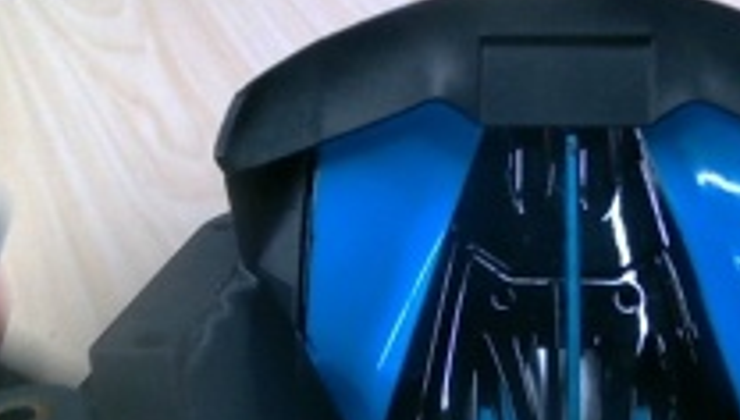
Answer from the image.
[request] If I'm looking through this camera, how far away is the spot at pixel x=581, y=147?
[A] 318 mm
[B] 152 mm
[C] 666 mm
[D] 73 mm
[reply] D
[request] If I'm looking through this camera, how far away is the spot at pixel x=588, y=375?
[A] 74 mm
[B] 127 mm
[reply] A
[request] If I'm looking through this camera, how far away is the spot at pixel x=677, y=265?
[A] 71 mm
[B] 150 mm
[C] 316 mm
[D] 666 mm
[reply] A
[request] If I'm looking through this camera, how far away is the spot at pixel x=595, y=201?
[A] 73 mm
[B] 31 mm
[C] 48 mm
[reply] A
[request] If I'm looking through this camera, how far away is the spot at pixel x=343, y=151?
[A] 113 mm
[B] 166 mm
[C] 77 mm
[D] 53 mm
[reply] C
[request] If I'm looking through this camera, how far away is the spot at pixel x=514, y=240?
[A] 139 mm
[B] 75 mm
[reply] B
[request] Is the camera more than 30 mm away from the spot at pixel x=599, y=350?
[A] Yes
[B] No
[reply] A
[request] If I drew a straight line from the spot at pixel x=595, y=201 to the spot at pixel x=581, y=147, how long would it be? No need to be exact.
[reply] 5 mm.
